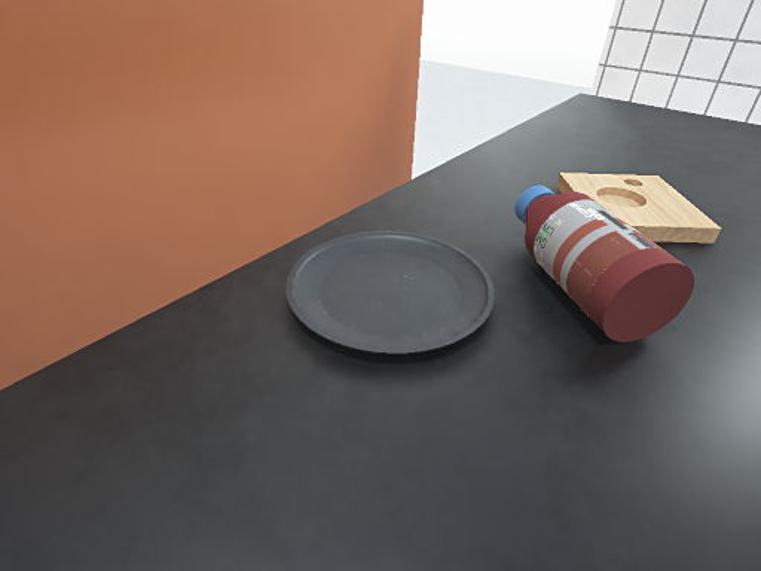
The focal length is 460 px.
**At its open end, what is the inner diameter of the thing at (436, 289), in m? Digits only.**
0.12

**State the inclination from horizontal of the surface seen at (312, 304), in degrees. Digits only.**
16

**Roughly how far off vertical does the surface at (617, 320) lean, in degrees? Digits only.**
0

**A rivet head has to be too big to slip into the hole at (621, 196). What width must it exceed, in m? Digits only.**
0.04

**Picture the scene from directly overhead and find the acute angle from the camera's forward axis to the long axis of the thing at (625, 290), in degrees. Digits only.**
15

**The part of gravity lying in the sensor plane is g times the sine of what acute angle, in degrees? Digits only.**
54

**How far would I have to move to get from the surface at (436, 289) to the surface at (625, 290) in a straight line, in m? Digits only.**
0.11

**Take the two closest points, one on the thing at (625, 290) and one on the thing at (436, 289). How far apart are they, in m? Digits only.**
0.04

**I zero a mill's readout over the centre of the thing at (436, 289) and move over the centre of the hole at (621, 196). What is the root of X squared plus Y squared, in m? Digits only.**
0.24

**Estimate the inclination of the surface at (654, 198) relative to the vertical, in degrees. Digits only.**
90

